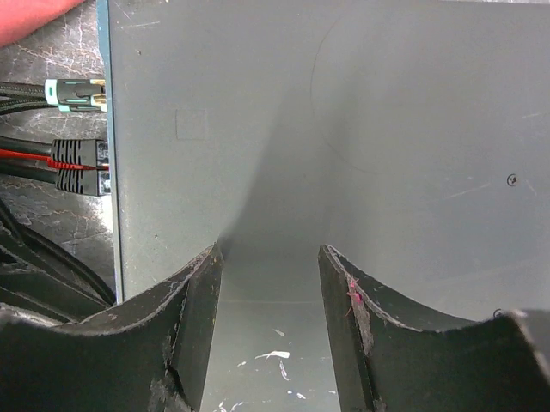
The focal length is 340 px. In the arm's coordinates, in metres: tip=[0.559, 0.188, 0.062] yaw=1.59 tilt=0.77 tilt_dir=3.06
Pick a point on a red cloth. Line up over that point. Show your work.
Red cloth: pixel (21, 16)
Going straight down, the gripper lands at: (267, 249)
Error right in the image ~ -0.119 m
Error up in the image ~ 0.113 m
Image right, in the arm's axes = (cos(yaw), sin(yaw)) = (cos(1.59), sin(1.59)) = (-0.019, 1.000)
Image up, in the arm's axes = (-sin(yaw), cos(yaw)) = (-1.000, -0.019)
Move = error right * image right + error up * image up = -0.119 * (-0.019, 1.000) + 0.113 * (-1.000, -0.019) = (-0.111, -0.121) m
Target = tip + move = (0.559, 0.188) + (-0.111, -0.121) = (0.448, 0.067) m
Length of the move = sqrt((-0.111)**2 + (-0.121)**2) = 0.164 m
Already lined up (within 0.02 m)? 0.164 >= 0.02, so no
